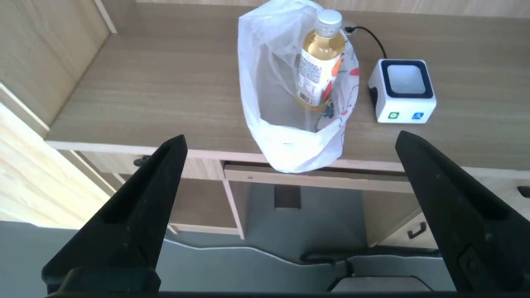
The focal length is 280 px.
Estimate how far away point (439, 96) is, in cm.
56.9
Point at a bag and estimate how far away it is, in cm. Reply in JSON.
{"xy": [299, 150], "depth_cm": 41.8}
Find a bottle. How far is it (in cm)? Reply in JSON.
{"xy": [323, 49], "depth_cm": 43.5}
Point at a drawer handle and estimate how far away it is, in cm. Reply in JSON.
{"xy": [412, 235], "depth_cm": 80.7}
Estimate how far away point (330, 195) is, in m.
1.220
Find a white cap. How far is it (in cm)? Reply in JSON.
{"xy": [328, 24], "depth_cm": 40.8}
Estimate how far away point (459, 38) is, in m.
0.674
